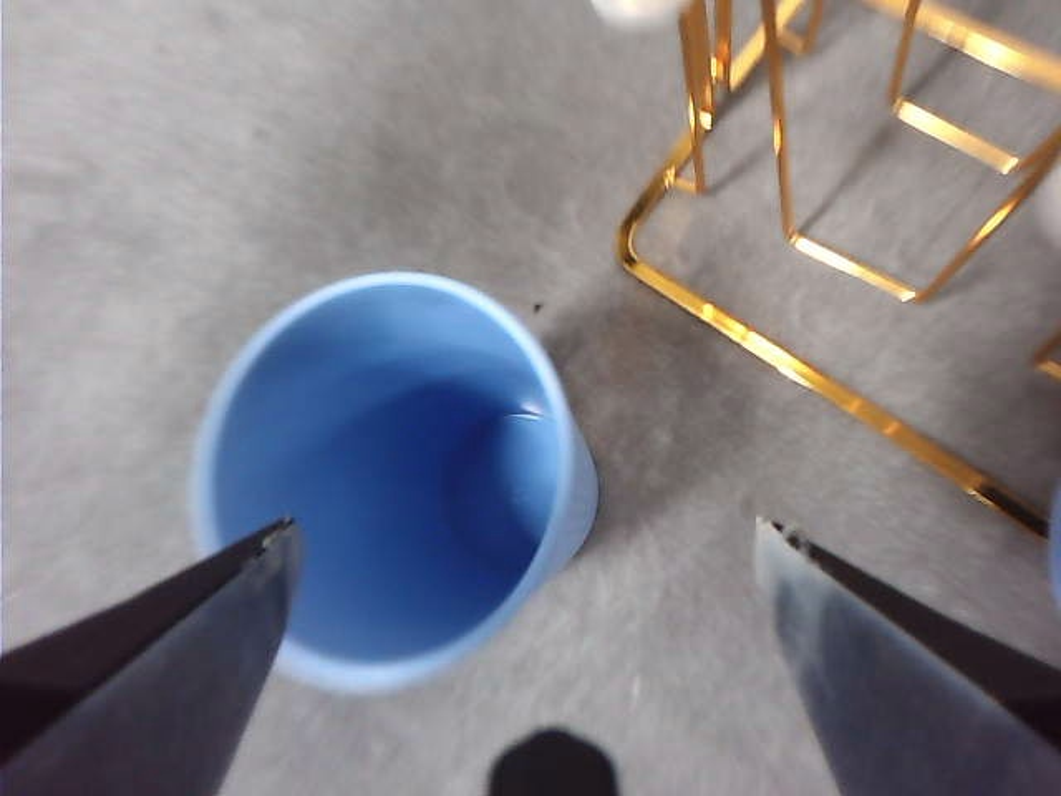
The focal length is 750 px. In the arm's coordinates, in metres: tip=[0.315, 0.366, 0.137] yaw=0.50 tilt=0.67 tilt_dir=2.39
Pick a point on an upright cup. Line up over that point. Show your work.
Upright cup: at (388, 480)
Going straight down, the gripper lands at: (552, 542)
Gap right in the image ≈ -0.064 m
Gap up in the image ≈ 0.022 m
Image right, in the arm's axes = (cos(yaw), sin(yaw)) = (cos(0.50), sin(0.50)) = (0.878, 0.479)
Image up, in the arm's axes = (-sin(yaw), cos(yaw)) = (-0.479, 0.878)
Move = gap right * image right + gap up * image up = -0.064 * (0.878, 0.479) + 0.022 * (-0.479, 0.878) = (-0.067, -0.011) m
New position = tip + move = (0.315, 0.366) + (-0.067, -0.011) = (0.248, 0.355) m
Length of the move = sqrt((-0.067)^2 + (-0.011)^2) = 0.068 m
Already lined up (within 0.02 m)? 0.068 >= 0.02, so no
